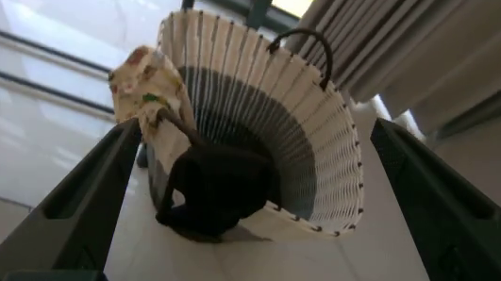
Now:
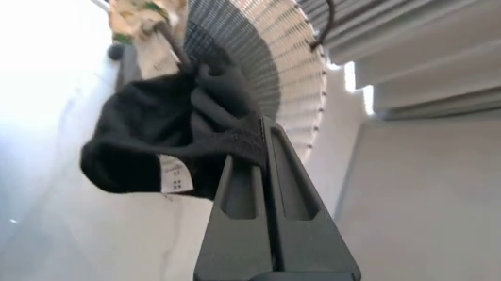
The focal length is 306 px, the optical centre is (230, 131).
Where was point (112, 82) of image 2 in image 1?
[146, 190]
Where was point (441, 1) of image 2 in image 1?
[436, 7]
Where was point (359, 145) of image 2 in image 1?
hidden
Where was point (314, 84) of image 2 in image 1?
[340, 119]
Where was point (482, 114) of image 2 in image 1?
out of view
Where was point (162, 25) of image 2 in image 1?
[165, 111]
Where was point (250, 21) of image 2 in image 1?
[255, 86]
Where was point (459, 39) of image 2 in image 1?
[475, 33]
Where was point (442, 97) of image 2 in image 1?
[490, 94]
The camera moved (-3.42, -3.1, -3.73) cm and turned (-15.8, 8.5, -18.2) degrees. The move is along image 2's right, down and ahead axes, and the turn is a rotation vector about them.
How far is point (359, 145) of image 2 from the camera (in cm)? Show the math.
Same point in image 1: hidden, so can't triangulate
Depth by eye ~ 142.8 cm
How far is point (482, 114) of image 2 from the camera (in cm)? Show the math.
Same point in image 1: out of view, so can't triangulate
Depth by eye ~ 118.2 cm
